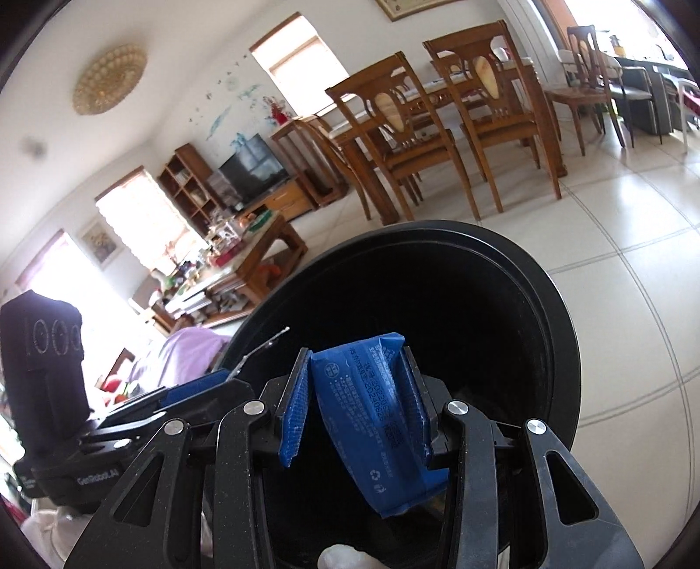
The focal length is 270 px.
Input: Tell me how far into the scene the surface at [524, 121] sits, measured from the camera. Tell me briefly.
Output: From where the picture was taken, the surface at [524, 121] is about 38.2 in away.
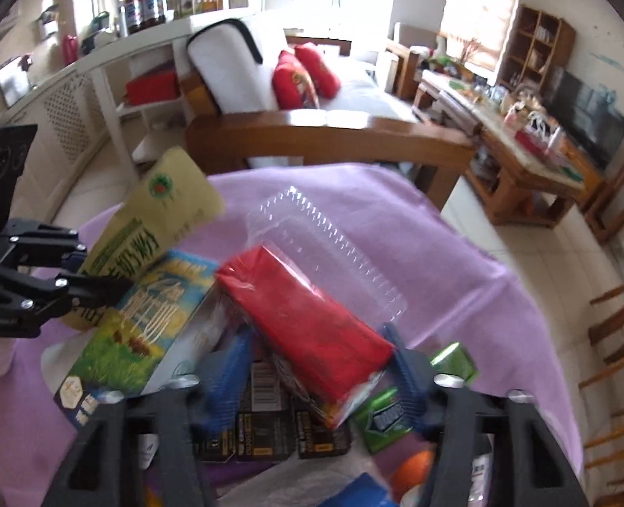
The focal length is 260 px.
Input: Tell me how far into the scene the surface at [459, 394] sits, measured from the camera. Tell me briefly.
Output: From where the picture was taken, the surface at [459, 394] is about 2.5 in away.
